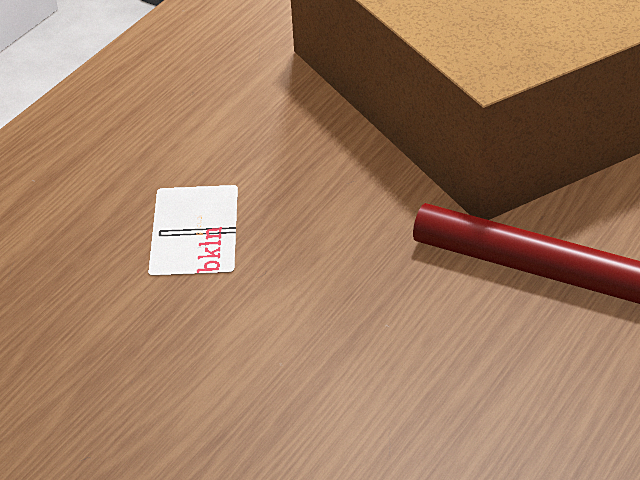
The z-distance from the camera to point column 486, row 244 is 36.6 in.
The z-distance from the camera to the card near column 194, row 230 is 38.6 in.
Point column 188, row 235 is at a depth of 38.4 in.
The z-distance from the camera to point column 544, row 281 is 36.6 in.
The Euclidean distance from the card near column 194, row 230 to point column 544, row 281 measures 8.9 in.
